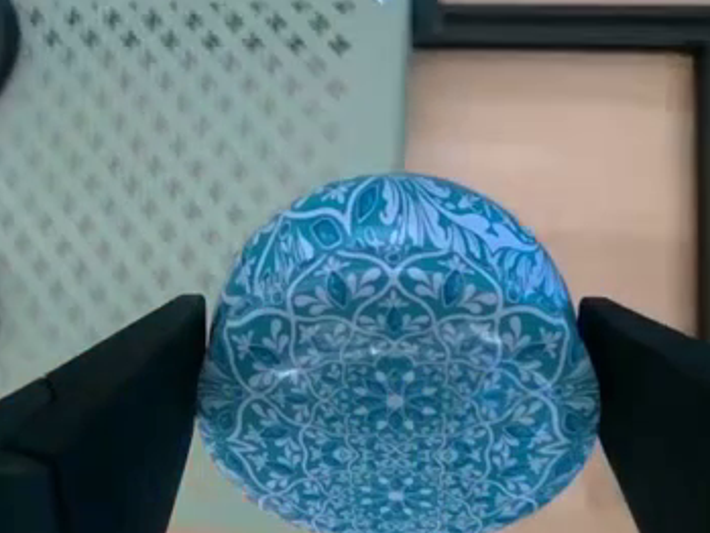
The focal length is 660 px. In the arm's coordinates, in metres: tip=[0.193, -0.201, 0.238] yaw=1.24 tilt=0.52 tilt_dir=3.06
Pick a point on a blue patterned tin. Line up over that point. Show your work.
Blue patterned tin: pixel (397, 359)
Where the gripper would land: (401, 325)
Gap right in the picture ≈ 0.000 m
Gap up in the picture ≈ -0.004 m
Picture right, in the arm's axes = (cos(yaw), sin(yaw)) = (cos(1.24), sin(1.24)) = (0.325, 0.946)
Picture up, in the arm's axes = (-sin(yaw), cos(yaw)) = (-0.946, 0.325)
Move = gap right × picture right + gap up × picture up = 0.000 × (0.325, 0.946) + (-0.004) × (-0.946, 0.325) = (0.004, -0.001) m
New position = tip + move = (0.193, -0.201) + (0.004, -0.001) = (0.197, -0.202) m
Distance to move = √(0.004² + (-0.001)²) = 0.004 m
Lined up to begin with (within 0.02 m)? 0.004 < 0.02, so yes
